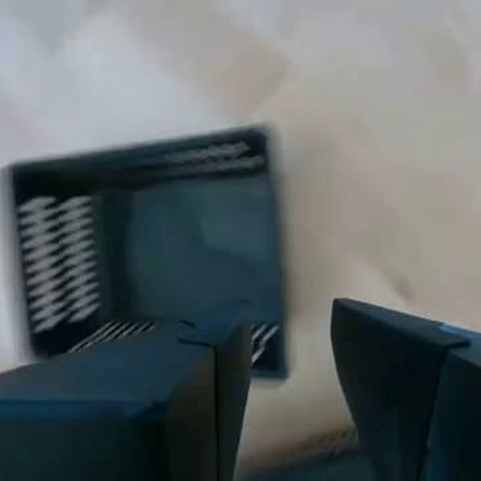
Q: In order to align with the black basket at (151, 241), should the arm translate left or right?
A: left
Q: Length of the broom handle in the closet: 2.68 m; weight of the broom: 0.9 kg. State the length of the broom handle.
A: The broom handle is 2.68 m long.
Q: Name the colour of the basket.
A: The basket is black.
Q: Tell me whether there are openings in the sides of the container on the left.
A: Yes, there are.
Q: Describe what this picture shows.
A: A slightly blurry view past two dark gripper fingers shows an empty dark basket with slotted sides on a pale, light-brown surface.
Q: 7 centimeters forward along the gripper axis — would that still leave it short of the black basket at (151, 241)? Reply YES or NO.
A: YES
